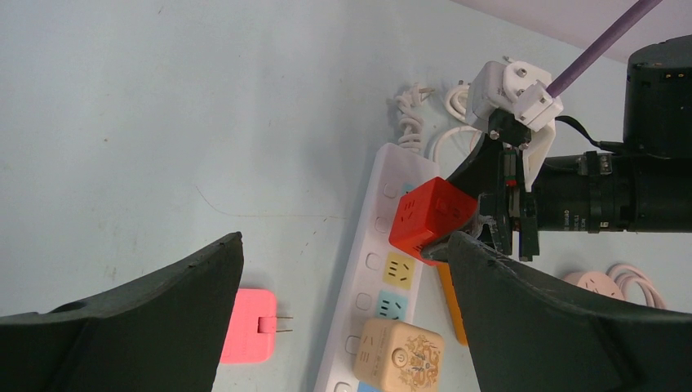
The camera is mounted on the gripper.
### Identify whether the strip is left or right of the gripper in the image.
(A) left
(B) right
(B)

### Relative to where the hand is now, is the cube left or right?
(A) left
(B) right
(B)

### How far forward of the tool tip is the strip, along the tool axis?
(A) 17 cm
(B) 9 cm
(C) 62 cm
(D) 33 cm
(A)

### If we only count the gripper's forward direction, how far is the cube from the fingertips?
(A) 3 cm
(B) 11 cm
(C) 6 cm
(B)

